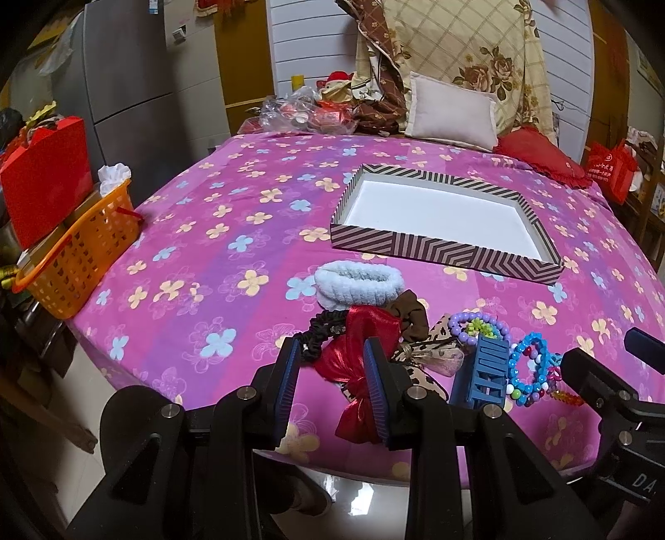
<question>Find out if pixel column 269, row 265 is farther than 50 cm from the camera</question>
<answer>no</answer>
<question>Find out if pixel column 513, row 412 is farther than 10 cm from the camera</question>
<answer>yes</answer>
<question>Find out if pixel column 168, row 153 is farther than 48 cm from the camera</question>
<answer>yes</answer>
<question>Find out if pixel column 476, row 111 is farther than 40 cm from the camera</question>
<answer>yes</answer>
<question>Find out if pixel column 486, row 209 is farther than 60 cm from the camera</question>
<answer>no</answer>
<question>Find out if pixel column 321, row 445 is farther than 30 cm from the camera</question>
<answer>no</answer>
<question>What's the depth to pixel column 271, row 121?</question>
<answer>roughly 81.8 cm</answer>
